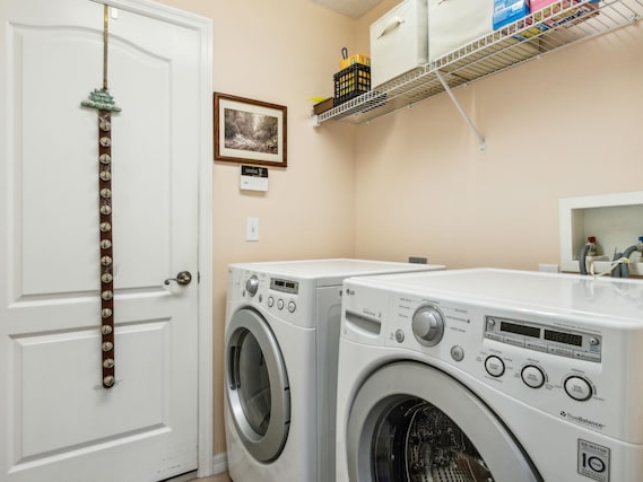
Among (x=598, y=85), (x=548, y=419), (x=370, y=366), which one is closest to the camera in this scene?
(x=548, y=419)

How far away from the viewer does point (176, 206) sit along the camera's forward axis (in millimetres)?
1768

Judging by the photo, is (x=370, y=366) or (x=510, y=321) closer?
(x=510, y=321)

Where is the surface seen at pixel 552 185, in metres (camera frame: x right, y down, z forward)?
(0.83, -0.20, 1.44)

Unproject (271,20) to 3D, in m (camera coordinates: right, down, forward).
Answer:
(-0.26, -1.14, 2.05)

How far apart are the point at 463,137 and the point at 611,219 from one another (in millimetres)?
666

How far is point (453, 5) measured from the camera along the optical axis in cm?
139

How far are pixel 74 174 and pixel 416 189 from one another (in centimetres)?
151

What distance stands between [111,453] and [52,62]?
1.58 meters

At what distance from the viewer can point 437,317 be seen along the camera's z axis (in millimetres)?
779

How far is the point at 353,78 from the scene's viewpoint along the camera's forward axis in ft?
6.13

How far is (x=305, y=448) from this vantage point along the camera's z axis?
1.22m

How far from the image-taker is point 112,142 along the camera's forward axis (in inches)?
63.9

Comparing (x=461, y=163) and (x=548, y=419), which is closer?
(x=548, y=419)

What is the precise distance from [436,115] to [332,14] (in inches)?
37.5

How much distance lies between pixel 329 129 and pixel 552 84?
1.15 m

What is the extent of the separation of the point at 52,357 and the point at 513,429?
1602 mm

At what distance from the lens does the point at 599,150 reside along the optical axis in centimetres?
132

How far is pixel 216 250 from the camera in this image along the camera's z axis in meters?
1.88

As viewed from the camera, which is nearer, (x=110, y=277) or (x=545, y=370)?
(x=545, y=370)

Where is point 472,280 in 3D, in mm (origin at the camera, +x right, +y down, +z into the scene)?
(418, 109, 1105)

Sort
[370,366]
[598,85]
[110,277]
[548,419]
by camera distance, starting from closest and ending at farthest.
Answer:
[548,419]
[370,366]
[598,85]
[110,277]

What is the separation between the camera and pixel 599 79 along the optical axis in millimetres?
1320
